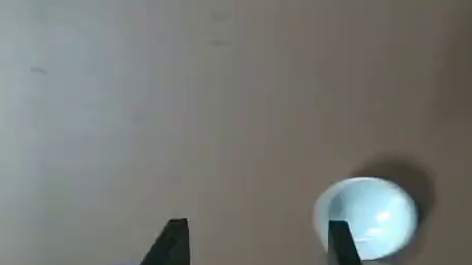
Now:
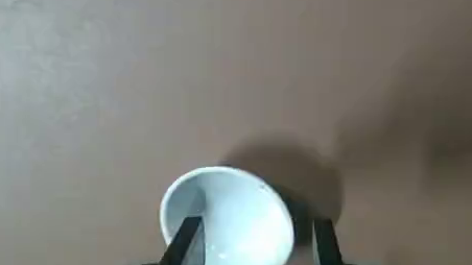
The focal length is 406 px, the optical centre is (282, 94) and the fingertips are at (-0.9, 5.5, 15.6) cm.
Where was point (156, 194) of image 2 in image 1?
[307, 202]
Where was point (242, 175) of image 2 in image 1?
[382, 180]
